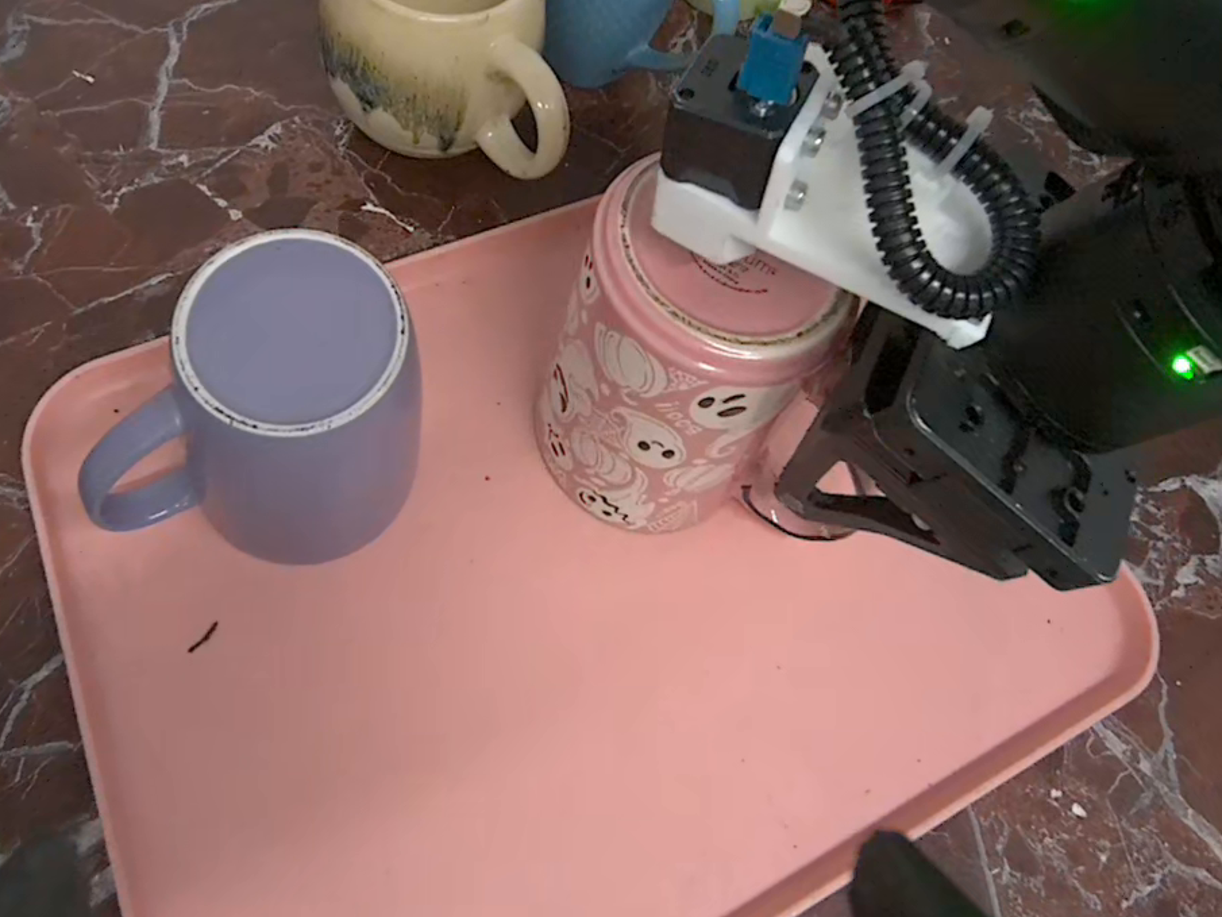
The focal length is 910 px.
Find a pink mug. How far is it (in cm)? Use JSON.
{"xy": [687, 350], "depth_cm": 26.7}
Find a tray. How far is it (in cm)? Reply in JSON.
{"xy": [480, 771], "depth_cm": 31.2}
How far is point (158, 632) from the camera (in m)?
0.323
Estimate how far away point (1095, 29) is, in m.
0.148
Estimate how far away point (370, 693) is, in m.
0.320
